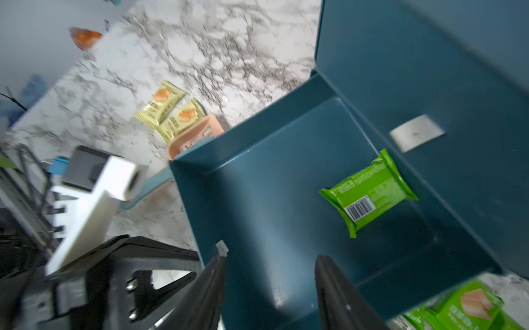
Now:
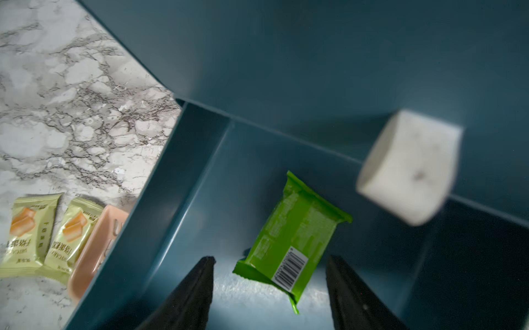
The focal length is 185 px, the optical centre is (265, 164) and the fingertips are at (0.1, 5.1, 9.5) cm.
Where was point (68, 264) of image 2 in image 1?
[173, 133]
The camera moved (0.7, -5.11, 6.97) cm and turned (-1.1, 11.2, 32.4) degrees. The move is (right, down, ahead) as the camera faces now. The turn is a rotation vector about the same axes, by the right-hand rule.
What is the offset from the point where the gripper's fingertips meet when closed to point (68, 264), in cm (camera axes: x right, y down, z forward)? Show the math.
Same point in image 1: (173, 133)
Lens distortion: small, but non-square pixels can throw off triangulation
Estimated depth ≈ 20.8 cm
Right of the camera ≈ -22.3 cm
Down from the camera ≈ 10.6 cm
Offset = (right, down, depth) − fingertips = (-22.3, 10.6, 20.8) − (0.1, 5.1, 9.5) = (-22.4, 5.5, 11.3) cm
Is that point where the fingertips would close? no
